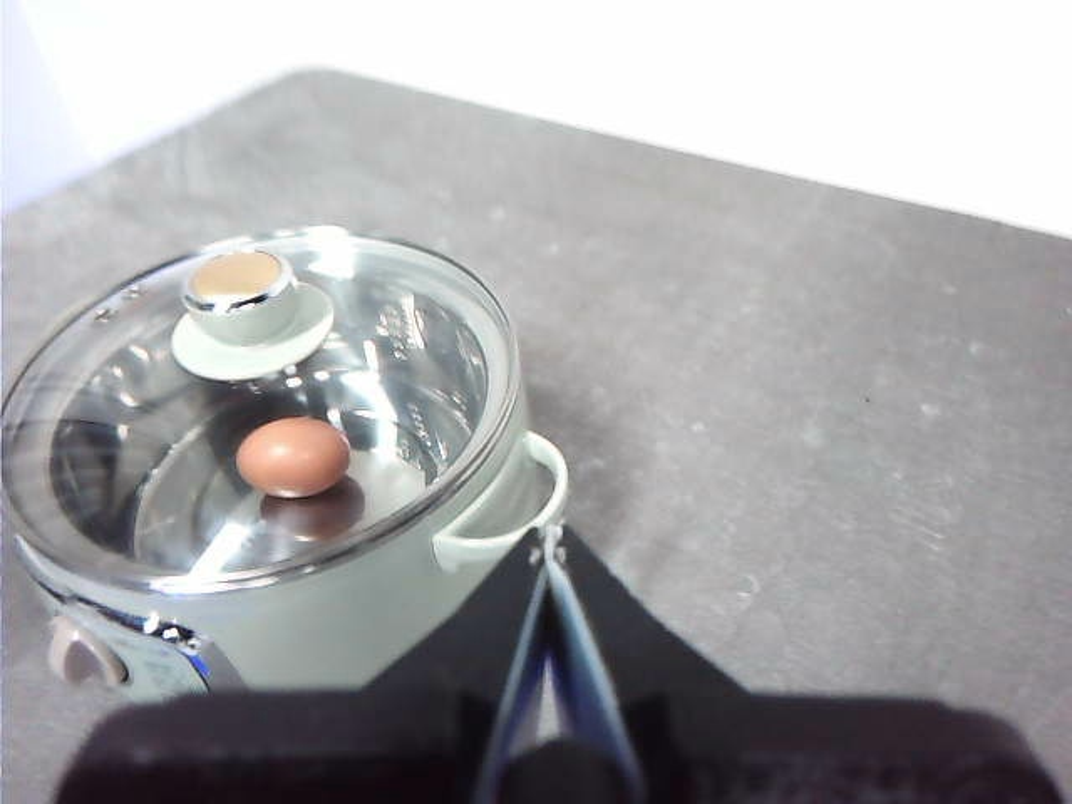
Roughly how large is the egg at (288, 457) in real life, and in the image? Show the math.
Actual size ≈ 5.7 cm
Edges: (237, 457), (349, 457)
Apparent size = 349 − 237 = 112 px
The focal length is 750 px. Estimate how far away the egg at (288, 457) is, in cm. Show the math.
Distance from the camera = focal length × actual size / apparent size = 750 × 5.7 / 112 = 38.2 cm
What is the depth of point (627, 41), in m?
0.764
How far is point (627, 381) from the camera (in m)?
0.551
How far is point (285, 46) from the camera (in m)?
1.017
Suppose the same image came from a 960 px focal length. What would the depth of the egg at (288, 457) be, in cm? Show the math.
Distance from the camera = focal length × actual size / apparent size = 960 × 5.7 / 112 = 48.9 cm
